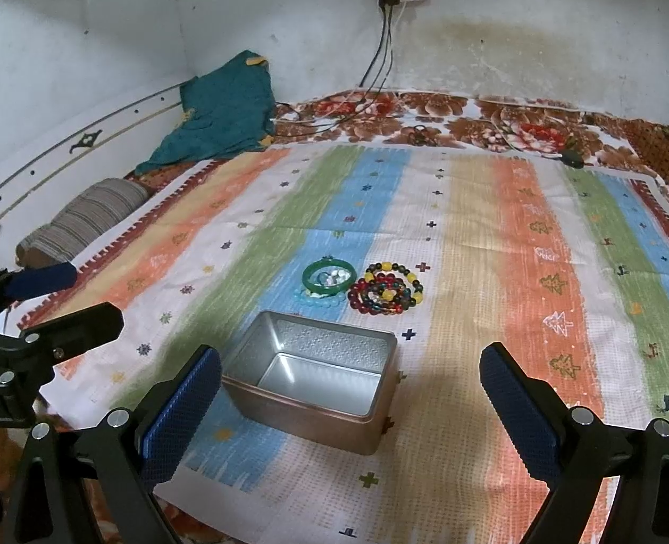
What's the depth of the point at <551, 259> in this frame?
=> 0.410 m
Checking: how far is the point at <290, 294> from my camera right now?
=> 0.441 m
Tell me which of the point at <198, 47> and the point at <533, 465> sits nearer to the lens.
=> the point at <533, 465>
